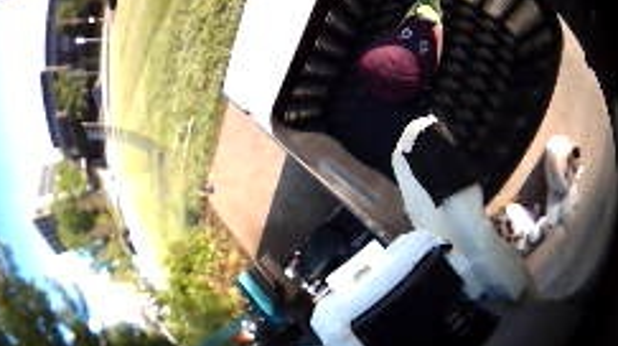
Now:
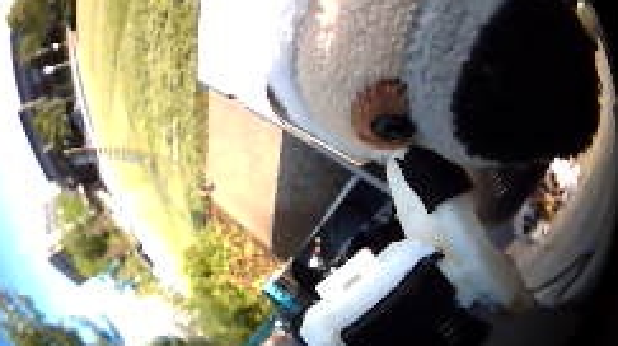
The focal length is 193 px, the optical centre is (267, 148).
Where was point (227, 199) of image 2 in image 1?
[223, 204]
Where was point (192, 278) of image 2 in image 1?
[171, 272]
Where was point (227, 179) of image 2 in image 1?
[227, 185]
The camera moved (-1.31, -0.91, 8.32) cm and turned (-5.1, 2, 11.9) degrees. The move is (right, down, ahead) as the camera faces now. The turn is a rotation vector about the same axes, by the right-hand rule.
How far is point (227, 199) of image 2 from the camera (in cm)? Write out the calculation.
In image 1: (223, 204)
Lens distortion: small
Corrected for the turn = (223, 204) rotated by (5.1, -2, -11.9) degrees = (228, 195)
Disparity in y = 195 − 199 = -4 px, too small to triangulate
Depth ≈ 183.6 cm
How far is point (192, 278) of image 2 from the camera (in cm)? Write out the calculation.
In image 1: (171, 272)
Lens distortion: too large to triangulate
Depth ≈ 163.2 cm
